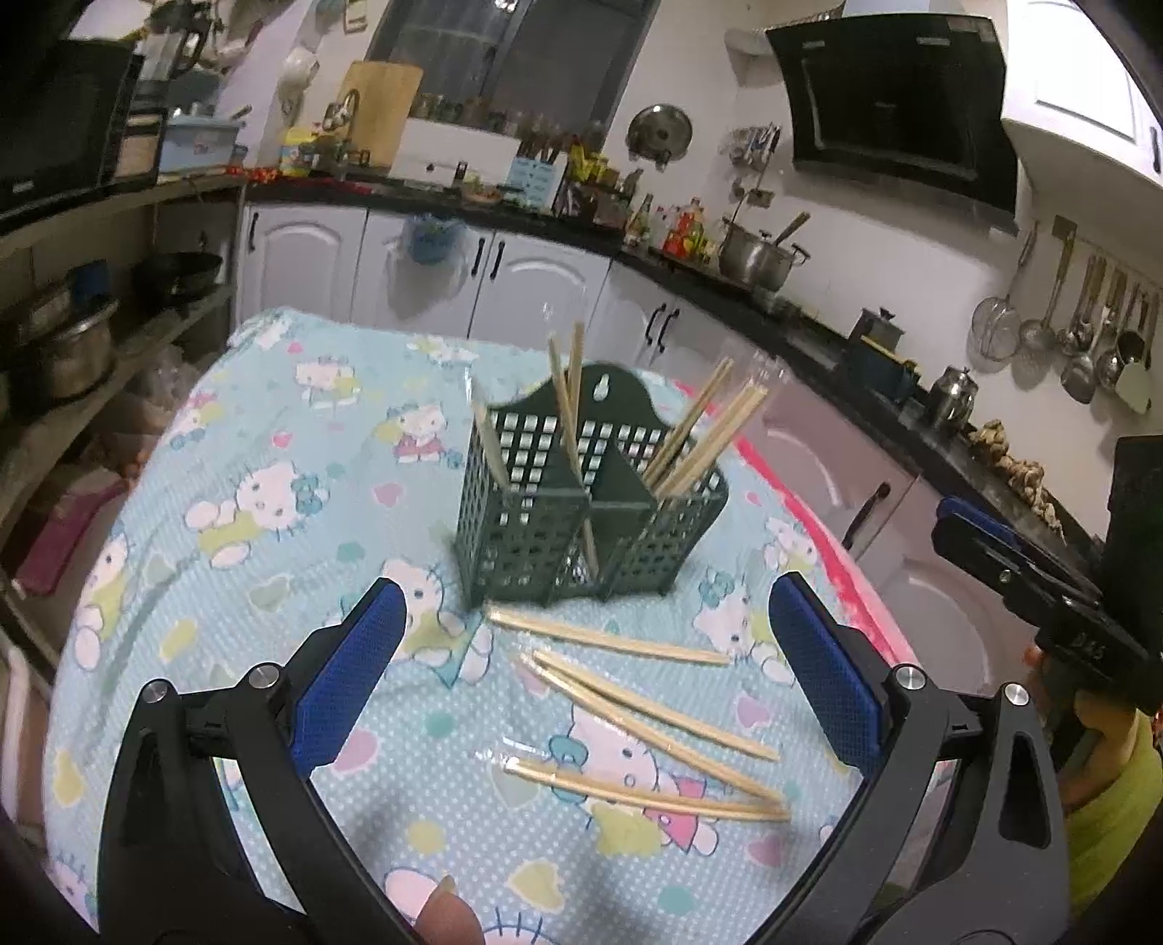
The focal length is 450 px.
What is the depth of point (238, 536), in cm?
25.8
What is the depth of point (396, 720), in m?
0.206
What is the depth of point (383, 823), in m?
0.153
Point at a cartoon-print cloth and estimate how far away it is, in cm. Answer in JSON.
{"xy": [309, 467], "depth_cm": 34.5}
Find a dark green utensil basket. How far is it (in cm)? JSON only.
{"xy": [518, 539], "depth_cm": 27.1}
